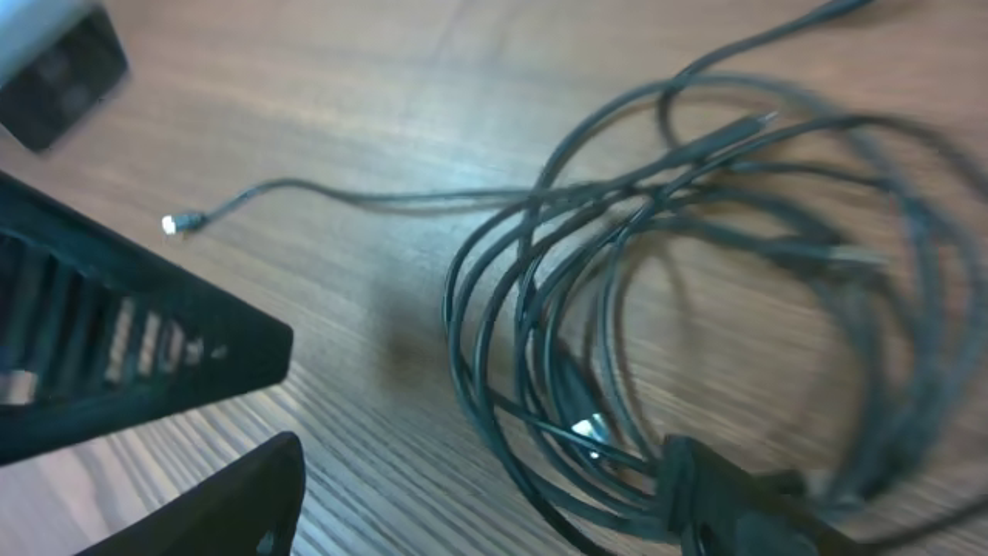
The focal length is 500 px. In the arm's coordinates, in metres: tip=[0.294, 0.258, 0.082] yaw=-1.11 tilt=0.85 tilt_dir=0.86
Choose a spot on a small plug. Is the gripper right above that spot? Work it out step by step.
Small plug: pixel (179, 223)
Going straight down, the gripper lands at: (595, 457)
Error right in the image ≈ -0.267 m
Error up in the image ≈ 0.141 m
Image right, in the arm's axes = (cos(yaw), sin(yaw)) = (cos(-1.11), sin(-1.11)) = (0.445, -0.896)
Image up, in the arm's axes = (-sin(yaw), cos(yaw)) = (0.896, 0.445)
Move = error right · image right + error up · image up = -0.267 · (0.445, -0.896) + 0.141 · (0.896, 0.445) = (0.008, 0.302) m
Target = tip + move = (0.294, 0.258) + (0.008, 0.302) = (0.302, 0.560) m
Length of the move = √(0.008² + 0.302²) = 0.302 m
Lined up (within 0.02 m)? 0.302 ≥ 0.02, so no
